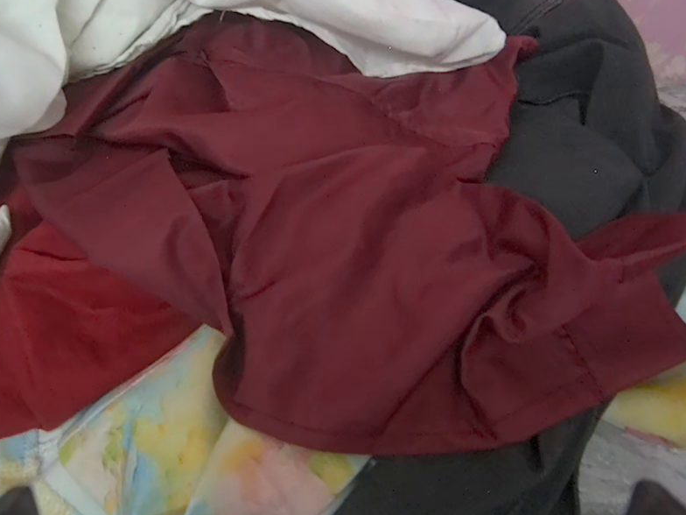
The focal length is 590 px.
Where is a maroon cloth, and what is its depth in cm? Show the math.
Position in the image: (267, 184)
Opposite edges: (40, 213), (660, 264)
Size in the image = sqrt((660 - 40)^2 + (264 - 213)^2) = 622 px
Actual size ≈ 29.0 cm
Depth = focal length * actual size / size in the image = 590 * 29.0 / 622 = 27.5 cm
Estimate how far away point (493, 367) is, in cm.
26.2
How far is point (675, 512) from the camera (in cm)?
8.3
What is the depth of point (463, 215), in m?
0.302
